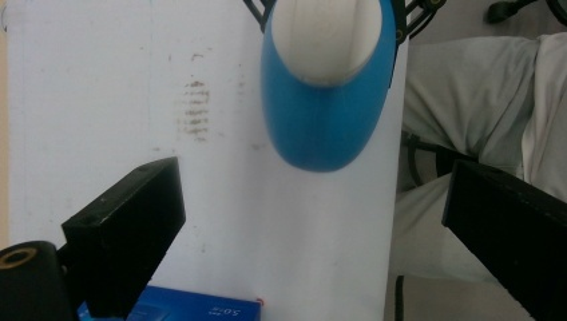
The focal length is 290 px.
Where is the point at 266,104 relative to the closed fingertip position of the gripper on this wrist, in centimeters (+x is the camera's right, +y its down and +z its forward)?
(-1.7, -2.9, 0.6)

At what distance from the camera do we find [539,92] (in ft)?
1.209

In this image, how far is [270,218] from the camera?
342mm

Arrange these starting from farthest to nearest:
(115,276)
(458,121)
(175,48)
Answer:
(458,121)
(175,48)
(115,276)

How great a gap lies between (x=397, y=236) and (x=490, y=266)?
16.01 inches

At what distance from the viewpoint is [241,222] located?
0.347 meters

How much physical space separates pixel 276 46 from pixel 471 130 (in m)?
0.449

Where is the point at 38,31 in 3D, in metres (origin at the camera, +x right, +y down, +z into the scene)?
(-0.316, -0.167, 0.372)

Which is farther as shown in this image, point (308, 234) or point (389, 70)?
point (308, 234)

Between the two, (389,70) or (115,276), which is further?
(389,70)

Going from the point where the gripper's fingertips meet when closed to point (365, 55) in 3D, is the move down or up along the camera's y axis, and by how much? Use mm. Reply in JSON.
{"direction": "up", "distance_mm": 37}

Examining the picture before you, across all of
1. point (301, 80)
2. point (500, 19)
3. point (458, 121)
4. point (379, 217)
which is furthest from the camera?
point (500, 19)

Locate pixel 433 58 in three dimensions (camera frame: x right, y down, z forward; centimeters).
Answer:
(22.9, -15.4, 43.4)

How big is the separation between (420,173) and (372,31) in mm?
802

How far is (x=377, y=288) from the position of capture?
0.329 metres

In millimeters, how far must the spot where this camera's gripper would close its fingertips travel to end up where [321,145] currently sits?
14

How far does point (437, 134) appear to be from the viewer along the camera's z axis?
47.2 centimetres

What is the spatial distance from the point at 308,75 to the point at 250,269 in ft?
1.004

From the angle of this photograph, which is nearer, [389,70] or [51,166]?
[389,70]

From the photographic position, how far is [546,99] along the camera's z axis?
363 millimetres

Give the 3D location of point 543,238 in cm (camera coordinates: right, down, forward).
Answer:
(5.7, 1.7, 6.3)

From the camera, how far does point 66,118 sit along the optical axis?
373mm

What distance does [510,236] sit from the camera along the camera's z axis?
0.233 ft

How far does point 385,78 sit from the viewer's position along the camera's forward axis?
0.358 ft

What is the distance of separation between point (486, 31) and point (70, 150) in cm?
113.6

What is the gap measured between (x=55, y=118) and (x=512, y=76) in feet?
2.005

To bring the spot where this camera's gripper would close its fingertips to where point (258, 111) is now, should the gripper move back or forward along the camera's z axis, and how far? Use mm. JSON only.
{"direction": "forward", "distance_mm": 225}
